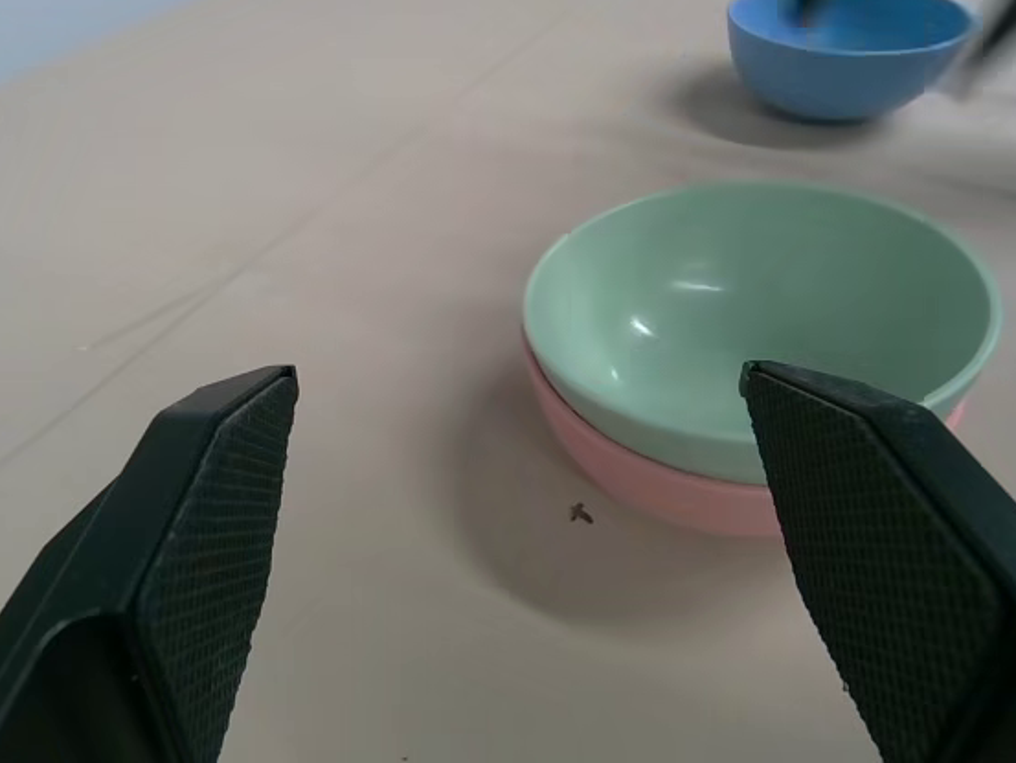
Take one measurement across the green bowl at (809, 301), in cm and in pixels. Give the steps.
Actual size ≈ 14.1 cm
Edges: (559, 393), (961, 246)
Apparent size = √((961 - 559)² + (393 - 246)²) = 428 px
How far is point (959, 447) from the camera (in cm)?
7.0
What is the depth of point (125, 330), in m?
0.350
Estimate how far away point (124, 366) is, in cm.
33.0
